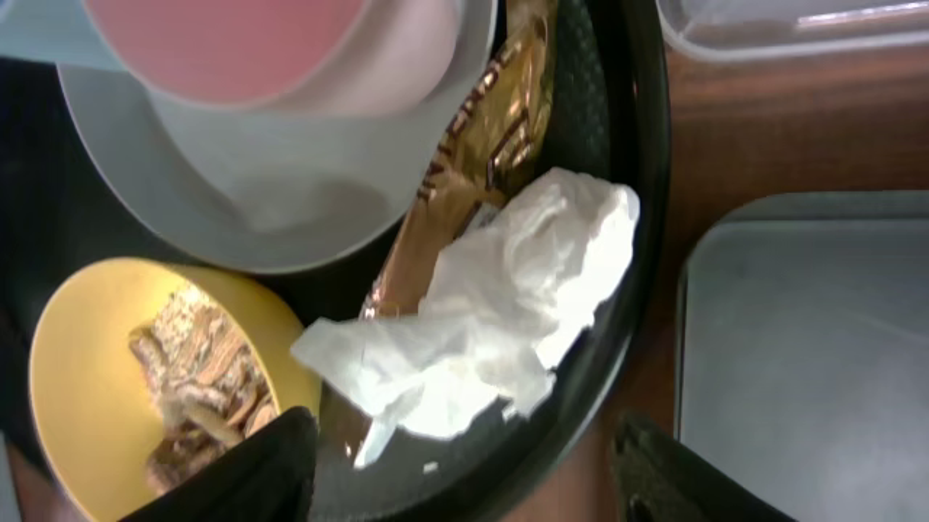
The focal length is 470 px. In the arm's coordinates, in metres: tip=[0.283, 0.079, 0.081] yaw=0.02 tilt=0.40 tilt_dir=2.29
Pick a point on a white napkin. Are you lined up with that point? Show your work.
White napkin: at (424, 367)
Where the gripper would land: (494, 371)
Gap right in the picture: about -0.018 m
Gap up in the picture: about 0.001 m
Picture right, in the arm's axes = (cos(yaw), sin(yaw)) = (cos(0.02), sin(0.02)) = (1.000, 0.020)
Picture up, in the arm's axes = (-sin(yaw), cos(yaw)) = (-0.020, 1.000)
Move = gap right * picture right + gap up * picture up = -0.018 * (1.000, 0.020) + 0.001 * (-0.020, 1.000) = (-0.018, 0.001) m
Goal = tip + move = (0.283, 0.079) + (-0.018, 0.001) = (0.265, 0.080) m
Length of the move = sqrt((-0.018)^2 + 0.001^2) = 0.018 m
Lined up (within 0.02 m)? 0.018 < 0.02, so yes
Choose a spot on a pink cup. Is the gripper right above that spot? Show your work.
Pink cup: at (237, 55)
Where the gripper would land: (494, 371)
Gap right in the picture: about -0.049 m
Gap up in the picture: about 0.076 m
Picture right, in the arm's axes = (cos(yaw), sin(yaw)) = (cos(0.02), sin(0.02)) = (1.000, 0.020)
Picture up, in the arm's axes = (-sin(yaw), cos(yaw)) = (-0.020, 1.000)
Move = gap right * picture right + gap up * picture up = -0.049 * (1.000, 0.020) + 0.076 * (-0.020, 1.000) = (-0.051, 0.075) m
Goal = tip + move = (0.283, 0.079) + (-0.051, 0.075) = (0.232, 0.154) m
Length of the move = sqrt((-0.051)^2 + 0.075^2) = 0.091 m
Lined up (within 0.02 m)? 0.091 >= 0.02, so no
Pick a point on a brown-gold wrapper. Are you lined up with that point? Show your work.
Brown-gold wrapper: at (482, 164)
Where the gripper would land: (494, 371)
Gap right in the picture: about -0.011 m
Gap up in the picture: about 0.058 m
Picture right, in the arm's axes = (cos(yaw), sin(yaw)) = (cos(0.02), sin(0.02)) = (1.000, 0.020)
Picture up, in the arm's axes = (-sin(yaw), cos(yaw)) = (-0.020, 1.000)
Move = gap right * picture right + gap up * picture up = -0.011 * (1.000, 0.020) + 0.058 * (-0.020, 1.000) = (-0.012, 0.058) m
Goal = tip + move = (0.283, 0.079) + (-0.012, 0.058) = (0.271, 0.137) m
Length of the move = sqrt((-0.012)^2 + 0.058^2) = 0.059 m
Lined up (within 0.02 m)? 0.059 >= 0.02, so no
